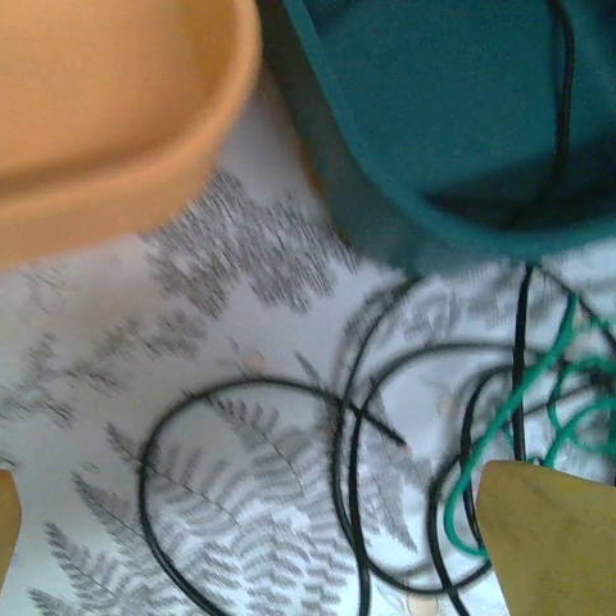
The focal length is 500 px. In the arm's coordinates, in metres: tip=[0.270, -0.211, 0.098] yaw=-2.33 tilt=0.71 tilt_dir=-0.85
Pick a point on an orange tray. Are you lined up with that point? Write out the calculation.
Orange tray: pixel (0, 134)
Where the gripper would land if it went straight down: (229, 467)
Offset right in the picture ≈ -0.088 m
Offset up in the picture ≈ 0.125 m
Picture right, in the arm's axes = (cos(yaw), sin(yaw)) = (cos(-2.33), sin(-2.33)) = (-0.688, -0.725)
Picture up, in the arm's axes = (-sin(yaw), cos(yaw)) = (0.725, -0.688)
Move = offset right · picture right + offset up · picture up = -0.088 · (-0.688, -0.725) + 0.125 · (0.725, -0.688) = (0.151, -0.022) m
Target = tip + move = (0.270, -0.211) + (0.151, -0.022) = (0.421, -0.233) m
Distance to move = √(0.151² + (-0.022)²) = 0.153 m
Lined up (within 0.02 m)? 0.153 ≥ 0.02, so no
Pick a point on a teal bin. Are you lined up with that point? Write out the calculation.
Teal bin: pixel (422, 102)
Where the gripper would land if it went straight down: (229, 467)
Offset right in the picture ≈ 0.081 m
Offset up in the picture ≈ 0.141 m
Picture right, in the arm's axes = (cos(yaw), sin(yaw)) = (cos(-2.33), sin(-2.33)) = (-0.688, -0.725)
Picture up, in the arm's axes = (-sin(yaw), cos(yaw)) = (0.725, -0.688)
Move = offset right · picture right + offset up · picture up = 0.081 · (-0.688, -0.725) + 0.141 · (0.725, -0.688) = (0.046, -0.156) m
Target = tip + move = (0.270, -0.211) + (0.046, -0.156) = (0.316, -0.367) m
Distance to move = √(0.046² + (-0.156)²) = 0.163 m
Lined up (within 0.02 m)? 0.163 ≥ 0.02, so no
